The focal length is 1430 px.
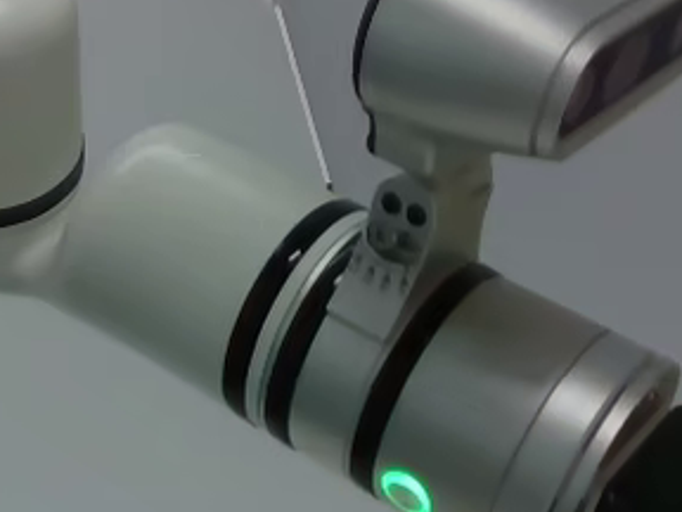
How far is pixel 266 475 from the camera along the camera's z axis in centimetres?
93.4

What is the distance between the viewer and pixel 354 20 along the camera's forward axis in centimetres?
91.7

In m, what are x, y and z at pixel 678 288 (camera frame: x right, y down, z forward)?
(0.169, 0.017, 0.748)

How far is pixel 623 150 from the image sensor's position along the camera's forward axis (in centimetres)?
75.3

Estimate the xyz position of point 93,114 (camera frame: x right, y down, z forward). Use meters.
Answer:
(-0.158, -0.091, 0.914)

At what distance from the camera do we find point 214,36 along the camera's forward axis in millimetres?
963

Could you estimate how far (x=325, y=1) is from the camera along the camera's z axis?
936 mm

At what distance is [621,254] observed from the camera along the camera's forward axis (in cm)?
77.3

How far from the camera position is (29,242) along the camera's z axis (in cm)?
38.2

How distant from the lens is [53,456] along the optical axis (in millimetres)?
869

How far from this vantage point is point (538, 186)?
0.813 meters

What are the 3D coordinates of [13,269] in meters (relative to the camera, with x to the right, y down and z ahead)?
(-0.089, 0.003, 0.385)
